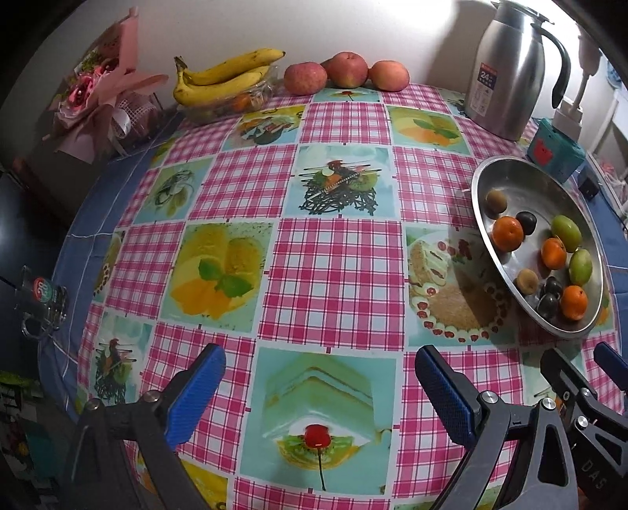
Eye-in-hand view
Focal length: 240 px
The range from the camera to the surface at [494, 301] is 0.185 metres.
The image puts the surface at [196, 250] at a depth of 0.243 metres.
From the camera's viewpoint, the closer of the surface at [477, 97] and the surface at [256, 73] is the surface at [477, 97].
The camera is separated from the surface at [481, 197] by 0.210 metres.
